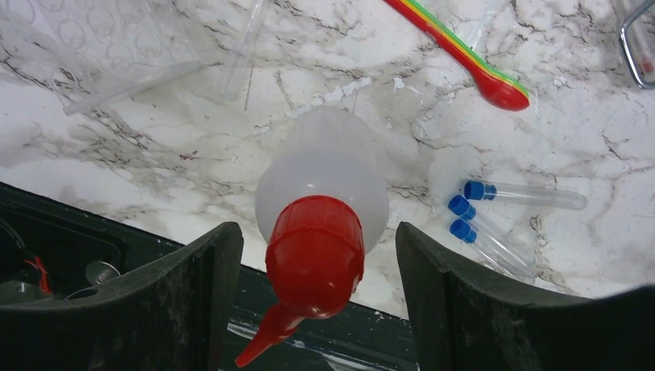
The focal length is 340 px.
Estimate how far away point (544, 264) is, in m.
0.26
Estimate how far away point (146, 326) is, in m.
0.07
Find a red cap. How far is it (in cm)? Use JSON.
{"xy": [314, 251], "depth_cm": 10.0}
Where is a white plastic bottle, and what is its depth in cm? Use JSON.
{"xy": [321, 201], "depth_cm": 11.8}
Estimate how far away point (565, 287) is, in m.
0.27
